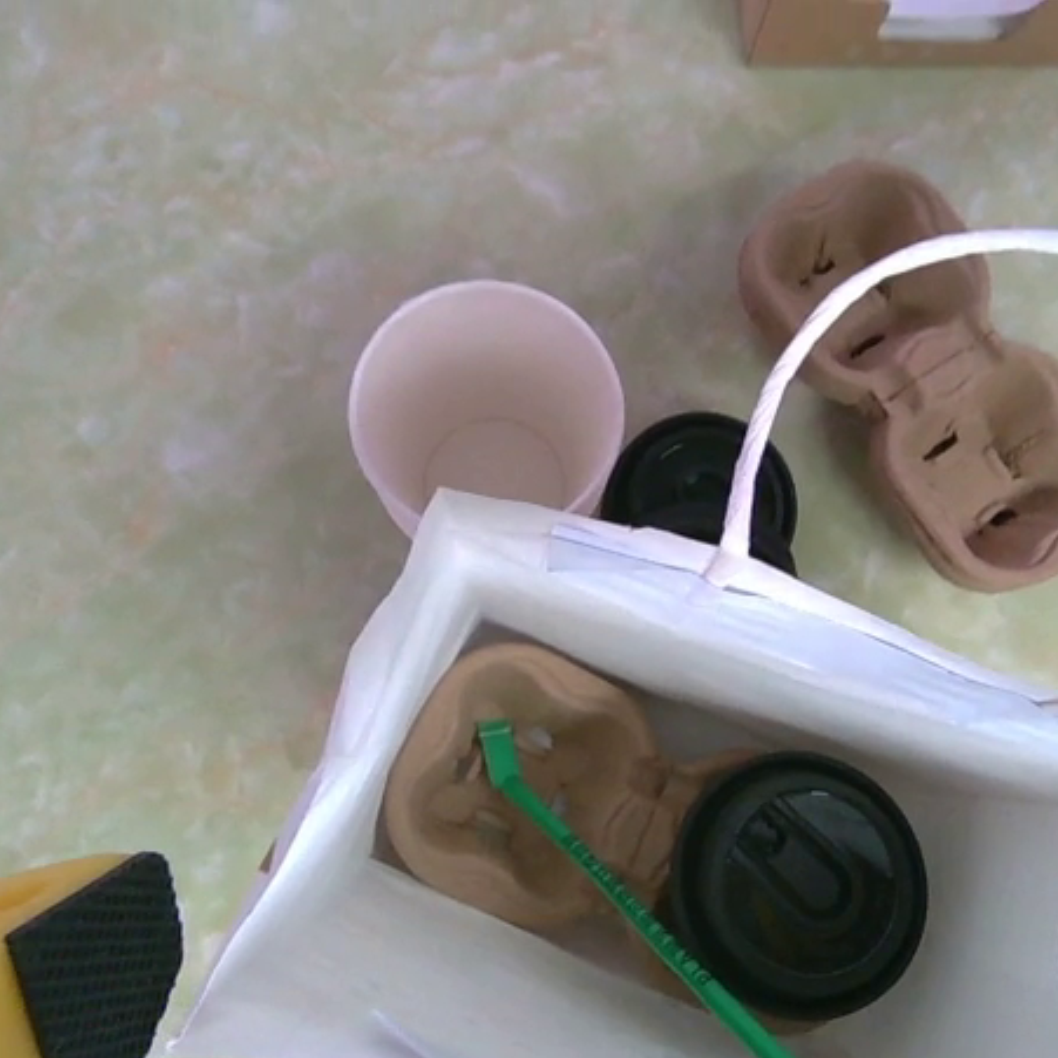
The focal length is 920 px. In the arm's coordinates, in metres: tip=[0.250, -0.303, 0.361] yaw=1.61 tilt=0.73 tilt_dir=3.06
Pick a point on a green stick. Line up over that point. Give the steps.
Green stick: pixel (500, 756)
Going straight down, the gripper lands at: (543, 778)
Gap right in the image ≈ -0.020 m
Gap up in the image ≈ 0.010 m
Image right, in the arm's axes = (cos(yaw), sin(yaw)) = (cos(1.61), sin(1.61)) = (-0.039, 0.999)
Image up, in the arm's axes = (-sin(yaw), cos(yaw)) = (-0.999, -0.039)
Move = gap right × image right + gap up × image up = -0.020 × (-0.039, 0.999) + 0.010 × (-0.999, -0.039) = (-0.009, -0.020) m
Goal = tip + move = (0.250, -0.303) + (-0.009, -0.020) = (0.241, -0.323) m
Distance to move = √((-0.009)² + (-0.020)²) = 0.022 m
Already lined up (within 0.02 m)? 0.022 ≥ 0.02, so no
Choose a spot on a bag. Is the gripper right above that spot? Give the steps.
Bag: pixel (355, 974)
Going straight down, the gripper lands at: (543, 778)
Gap right in the image ≈ -0.050 m
Gap up in the image ≈ -0.043 m
Image right, in the arm's axes = (cos(yaw), sin(yaw)) = (cos(1.61), sin(1.61)) = (-0.039, 0.999)
Image up, in the arm's axes = (-sin(yaw), cos(yaw)) = (-0.999, -0.039)
Move = gap right × image right + gap up × image up = -0.050 × (-0.039, 0.999) + (-0.043) × (-0.999, -0.039) = (0.045, -0.048) m
Goal = tip + move = (0.250, -0.303) + (0.045, -0.048) = (0.295, -0.351) m
Distance to move = √(0.045² + (-0.048)²) = 0.066 m
Lined up (within 0.02 m)? 0.066 ≥ 0.02, so no
